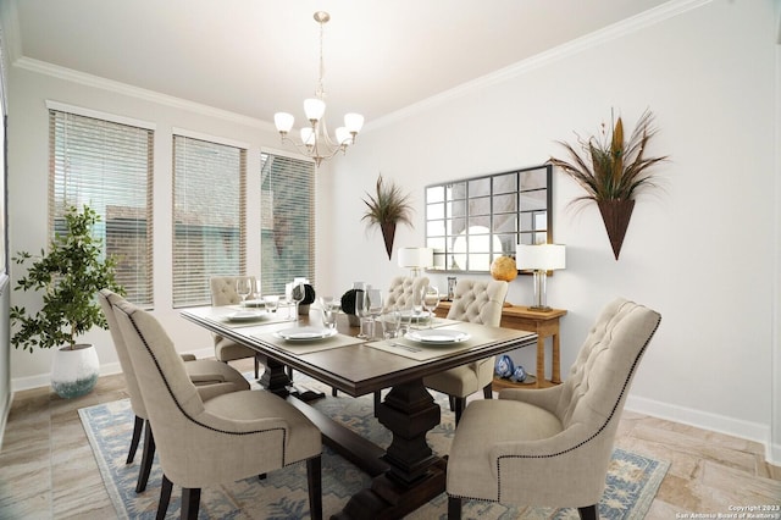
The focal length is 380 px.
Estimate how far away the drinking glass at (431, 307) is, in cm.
232.0
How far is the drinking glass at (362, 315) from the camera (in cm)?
188.0
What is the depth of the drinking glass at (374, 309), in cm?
187.2
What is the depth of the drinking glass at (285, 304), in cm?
254.5
